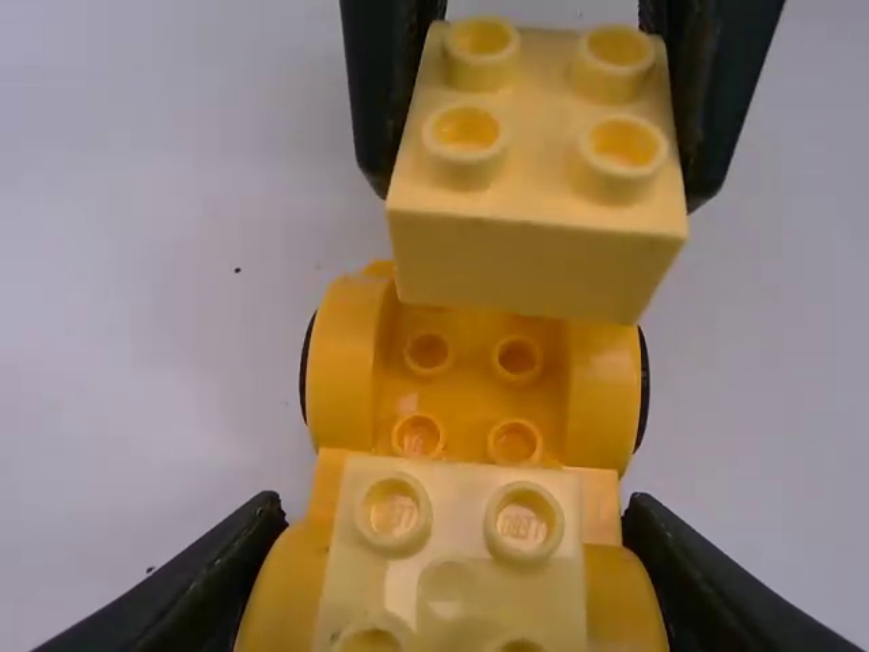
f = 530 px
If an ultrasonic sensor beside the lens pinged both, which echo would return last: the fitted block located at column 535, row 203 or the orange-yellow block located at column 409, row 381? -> the orange-yellow block
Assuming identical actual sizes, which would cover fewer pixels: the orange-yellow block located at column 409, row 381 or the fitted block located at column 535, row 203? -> the orange-yellow block
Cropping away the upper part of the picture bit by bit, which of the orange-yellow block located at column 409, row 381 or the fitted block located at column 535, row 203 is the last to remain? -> the orange-yellow block
